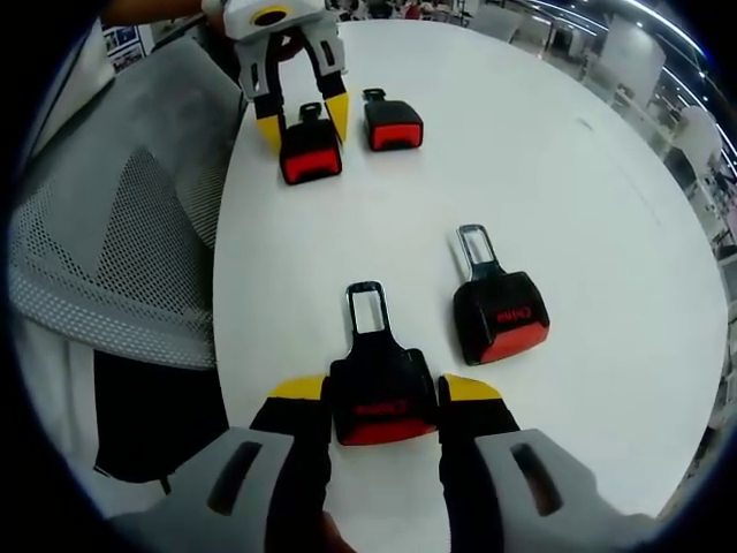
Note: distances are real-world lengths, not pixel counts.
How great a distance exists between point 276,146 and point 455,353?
228 mm

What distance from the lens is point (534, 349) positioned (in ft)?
0.437

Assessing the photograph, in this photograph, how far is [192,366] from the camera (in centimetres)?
12.6

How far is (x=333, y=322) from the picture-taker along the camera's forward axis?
0.144m

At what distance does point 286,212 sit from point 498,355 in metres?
0.181

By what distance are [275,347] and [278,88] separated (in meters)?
0.218

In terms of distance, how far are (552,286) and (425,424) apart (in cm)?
14.0

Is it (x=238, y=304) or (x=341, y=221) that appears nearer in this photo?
(x=238, y=304)

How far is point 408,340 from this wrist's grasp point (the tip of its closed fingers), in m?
0.032

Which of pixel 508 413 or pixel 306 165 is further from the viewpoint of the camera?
pixel 306 165

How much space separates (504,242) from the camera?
0.562ft

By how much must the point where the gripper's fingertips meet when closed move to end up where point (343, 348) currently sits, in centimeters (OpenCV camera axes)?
(-2.2, -2.1, 1.2)

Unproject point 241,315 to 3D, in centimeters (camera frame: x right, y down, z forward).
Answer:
(-9.0, 2.5, 14.6)

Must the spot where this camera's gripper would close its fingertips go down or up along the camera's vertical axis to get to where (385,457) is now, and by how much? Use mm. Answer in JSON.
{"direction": "down", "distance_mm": 38}

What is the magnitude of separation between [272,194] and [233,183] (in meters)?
0.058

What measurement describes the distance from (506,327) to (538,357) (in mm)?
49

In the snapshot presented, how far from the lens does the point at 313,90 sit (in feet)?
0.949

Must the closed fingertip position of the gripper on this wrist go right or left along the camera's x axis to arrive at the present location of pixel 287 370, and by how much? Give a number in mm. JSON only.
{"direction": "left", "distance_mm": 56}

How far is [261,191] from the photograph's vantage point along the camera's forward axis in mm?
196

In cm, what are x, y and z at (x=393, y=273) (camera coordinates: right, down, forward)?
(1.1, -0.3, 15.9)

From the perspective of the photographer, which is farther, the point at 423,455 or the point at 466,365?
the point at 466,365

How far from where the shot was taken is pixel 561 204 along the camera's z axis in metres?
0.195

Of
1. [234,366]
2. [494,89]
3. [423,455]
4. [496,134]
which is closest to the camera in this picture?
[423,455]

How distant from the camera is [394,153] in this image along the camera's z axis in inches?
8.51

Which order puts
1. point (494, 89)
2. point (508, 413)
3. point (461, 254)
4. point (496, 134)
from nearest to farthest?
point (508, 413) < point (461, 254) < point (496, 134) < point (494, 89)

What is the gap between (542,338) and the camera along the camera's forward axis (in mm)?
118

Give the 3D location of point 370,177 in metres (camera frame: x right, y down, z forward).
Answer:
(-0.005, -0.087, 0.200)
